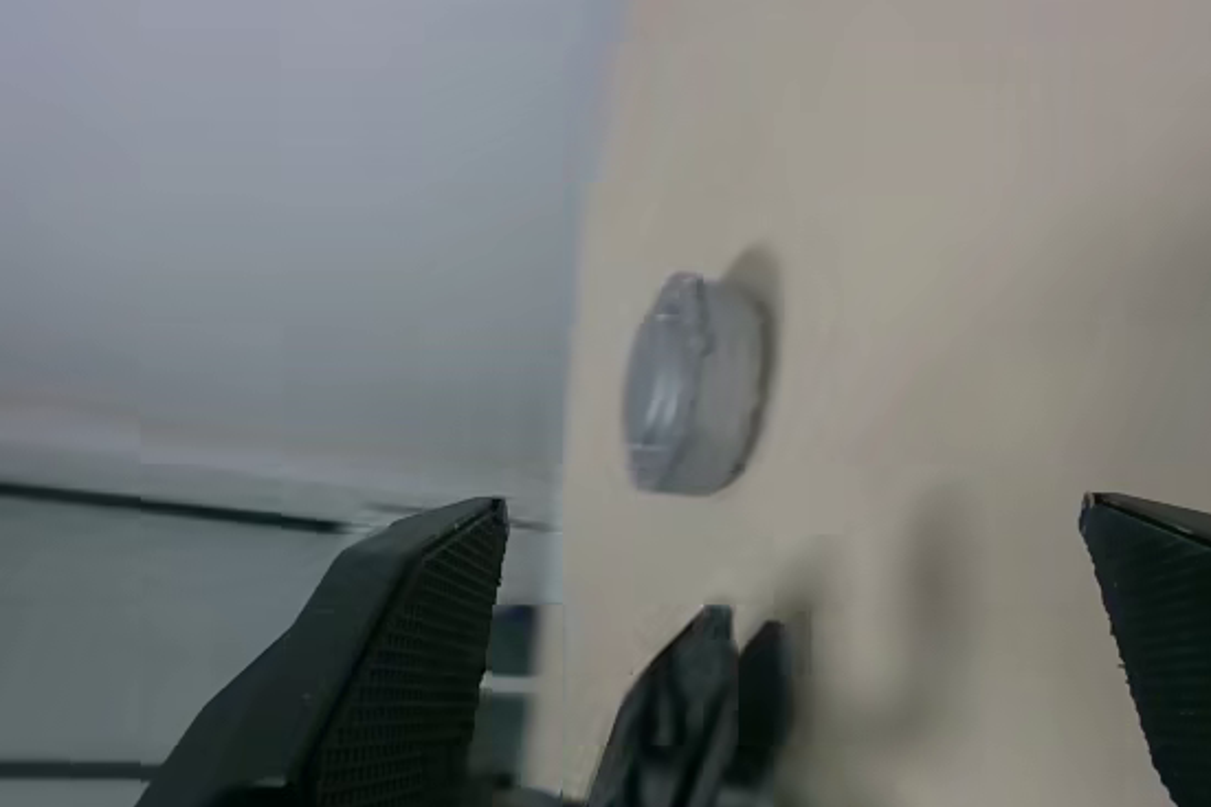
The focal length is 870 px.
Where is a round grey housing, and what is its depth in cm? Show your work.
Location: (695, 357)
Opposite edges: (683, 494), (705, 280)
Size in the image = sqrt((705 - 683)^2 + (494 - 280)^2) = 215 px
True size: about 8.7 cm
Depth = focal length * true size / size in the image = 870 * 8.7 / 215 = 35.2 cm
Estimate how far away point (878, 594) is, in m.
0.242
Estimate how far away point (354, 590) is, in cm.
7.1
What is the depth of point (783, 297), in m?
0.328
